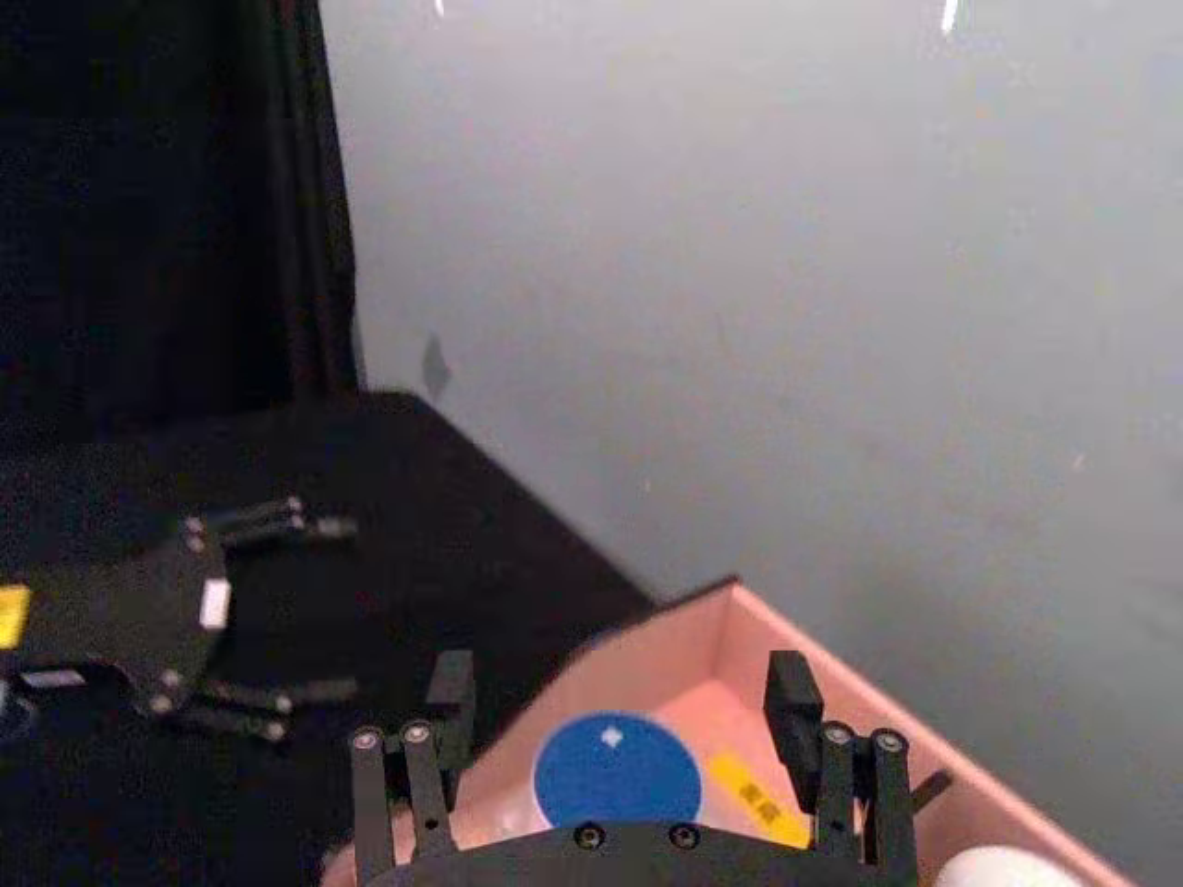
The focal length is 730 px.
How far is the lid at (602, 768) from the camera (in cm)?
23.3
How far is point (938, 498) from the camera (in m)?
0.326
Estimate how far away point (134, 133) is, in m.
0.701
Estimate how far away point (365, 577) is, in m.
0.522
